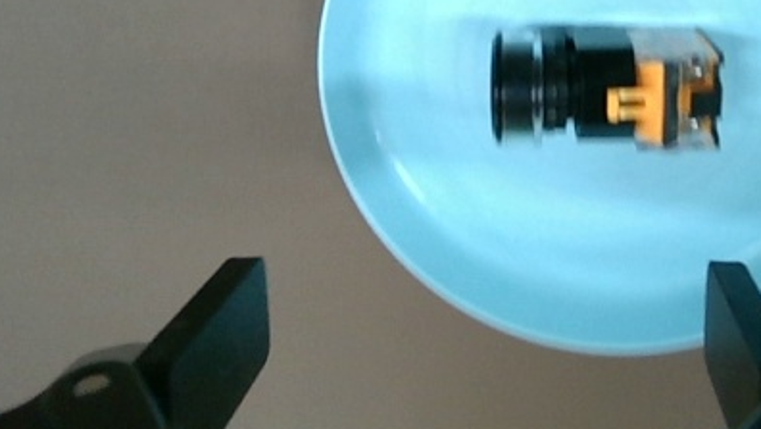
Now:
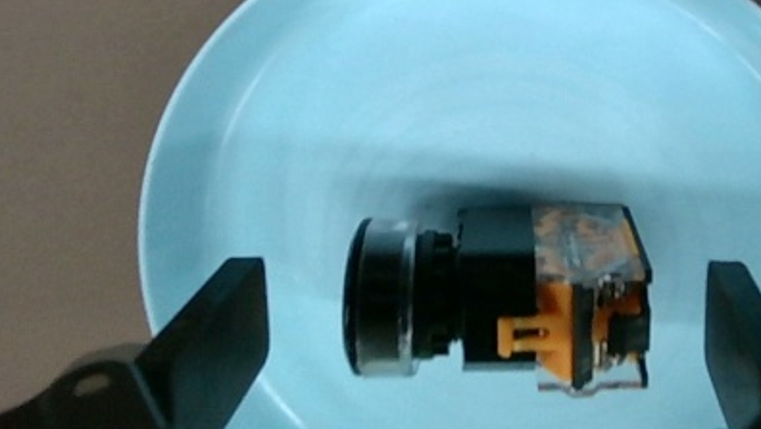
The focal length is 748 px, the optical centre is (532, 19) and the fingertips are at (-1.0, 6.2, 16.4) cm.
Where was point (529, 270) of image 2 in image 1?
[630, 56]
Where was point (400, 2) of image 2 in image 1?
out of view
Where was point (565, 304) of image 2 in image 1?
[659, 80]
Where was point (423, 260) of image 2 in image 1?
[548, 55]
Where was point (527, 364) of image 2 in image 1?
[627, 134]
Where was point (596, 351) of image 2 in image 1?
[680, 117]
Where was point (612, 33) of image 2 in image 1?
out of view
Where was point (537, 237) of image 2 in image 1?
[633, 39]
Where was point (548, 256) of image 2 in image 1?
[644, 49]
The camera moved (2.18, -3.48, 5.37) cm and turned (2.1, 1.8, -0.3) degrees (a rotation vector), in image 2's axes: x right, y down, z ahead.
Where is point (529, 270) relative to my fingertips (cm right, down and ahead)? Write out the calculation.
Same point in image 1: (630, 56)
Lens distortion: small
Corrected for the turn = (630, 56) rotated by (-2.1, -1.8, 0.3) degrees = (606, 84)
Shift in y = 84 - 270 = -186 px
Pixels from centre = 84 - 19 = 65 px
Depth = (focal length * move down - pixels from centre * move ahead) / shift = (748 * (-3.48) - 65 * 5.37) / (-186) = (-2603.04 - 349.05) / (-186) = -2952.09 / (-186) = 15.9 cm
Right of the camera = (x - centre x) * depth / focal length = (529 - 532) * 15.9 / 748 = -0.1 cm
Down from the camera = (y - centre y) * depth / focal length = (270 - 19) * 15.9 / 748 = 5.3 cm
Offset = (right, down, depth) - fingertips = (-0.1, 5.3, 15.9) - (-1.0, 6.2, 16.4) = (0.9, -0.9, -0.5) cm
Between the fingers? yes
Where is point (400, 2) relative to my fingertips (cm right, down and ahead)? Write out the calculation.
Same point in image 1: out of view, so can't triangulate
Depth by eye ~ 18.0 cm
Right of the camera = (x - centre x) * depth / focal length = (400 - 532) * 18.0 / 748 = -3.2 cm
Down from the camera = (y - centre y) * depth / focal length = (2 - 19) * 18.0 / 748 = -0.4 cm
Offset = (right, down, depth) - fingertips = (-3.2, -0.4, 18.0) - (-1.0, 6.2, 16.4) = (-2.2, -6.6, 1.6) cm
Between the fingers? no
